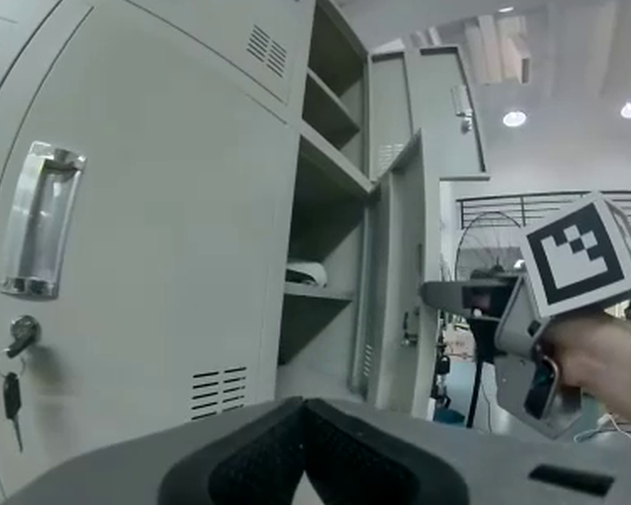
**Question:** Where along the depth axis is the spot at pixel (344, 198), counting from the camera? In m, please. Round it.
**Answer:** It's roughly 0.60 metres from the lens.

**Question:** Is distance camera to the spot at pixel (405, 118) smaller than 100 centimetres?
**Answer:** Yes

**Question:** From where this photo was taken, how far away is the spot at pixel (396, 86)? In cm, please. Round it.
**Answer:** Looks like 60 centimetres.

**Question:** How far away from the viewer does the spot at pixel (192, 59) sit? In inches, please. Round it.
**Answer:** The depth is 9 inches.

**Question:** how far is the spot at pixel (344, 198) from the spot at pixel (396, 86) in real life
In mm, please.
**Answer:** Around 340 millimetres, point to point.

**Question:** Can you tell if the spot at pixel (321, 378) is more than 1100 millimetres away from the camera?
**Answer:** No

